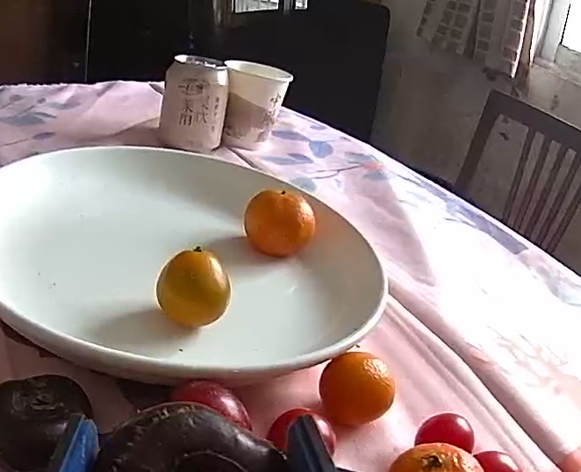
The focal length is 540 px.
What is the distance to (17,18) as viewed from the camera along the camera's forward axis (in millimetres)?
1026

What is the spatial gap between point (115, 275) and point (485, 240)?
13.85 inches

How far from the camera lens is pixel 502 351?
34.4 cm

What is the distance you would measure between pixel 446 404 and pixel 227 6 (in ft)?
4.02

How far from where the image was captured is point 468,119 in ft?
5.23

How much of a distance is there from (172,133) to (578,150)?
76.7cm

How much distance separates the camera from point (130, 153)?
40.7 centimetres

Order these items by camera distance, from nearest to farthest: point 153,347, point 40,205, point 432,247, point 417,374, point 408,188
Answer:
point 153,347 → point 417,374 → point 40,205 → point 432,247 → point 408,188

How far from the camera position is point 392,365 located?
303mm

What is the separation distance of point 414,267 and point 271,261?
123mm

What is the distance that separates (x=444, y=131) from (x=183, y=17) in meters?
0.88

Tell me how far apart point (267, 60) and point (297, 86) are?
134mm

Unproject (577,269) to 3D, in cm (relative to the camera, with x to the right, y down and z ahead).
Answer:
(56.0, 4.9, 94.2)

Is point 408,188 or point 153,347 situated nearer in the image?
point 153,347

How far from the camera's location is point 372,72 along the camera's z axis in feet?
5.51

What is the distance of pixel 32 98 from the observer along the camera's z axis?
56.7 cm

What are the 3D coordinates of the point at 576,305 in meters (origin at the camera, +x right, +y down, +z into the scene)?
(0.259, 0.054, 0.433)

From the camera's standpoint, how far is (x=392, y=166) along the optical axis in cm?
59.7

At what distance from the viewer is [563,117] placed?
141.0 centimetres

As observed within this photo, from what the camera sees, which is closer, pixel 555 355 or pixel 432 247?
pixel 555 355

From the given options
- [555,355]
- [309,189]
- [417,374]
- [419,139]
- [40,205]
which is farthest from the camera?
[419,139]

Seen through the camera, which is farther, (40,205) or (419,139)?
(419,139)

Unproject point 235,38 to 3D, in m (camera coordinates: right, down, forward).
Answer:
(-0.125, -0.513, 1.329)
